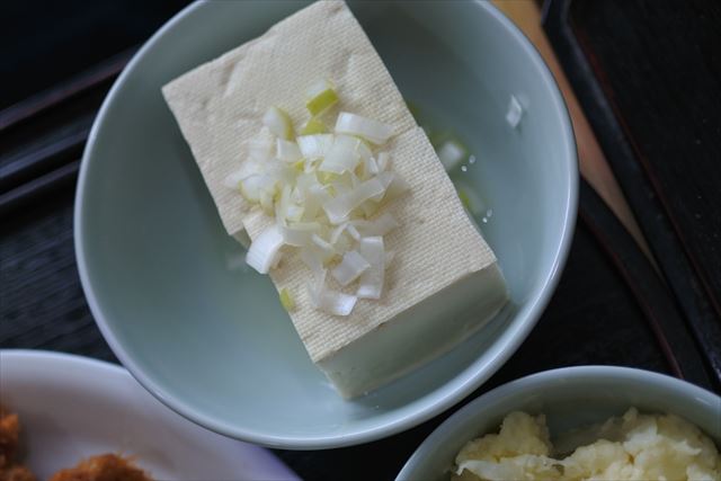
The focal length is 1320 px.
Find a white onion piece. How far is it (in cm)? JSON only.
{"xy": [352, 199], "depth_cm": 30.1}
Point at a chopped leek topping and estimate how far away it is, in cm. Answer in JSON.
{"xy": [323, 201], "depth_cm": 30.5}
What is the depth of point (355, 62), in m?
0.316
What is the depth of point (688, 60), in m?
0.296
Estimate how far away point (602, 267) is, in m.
0.316
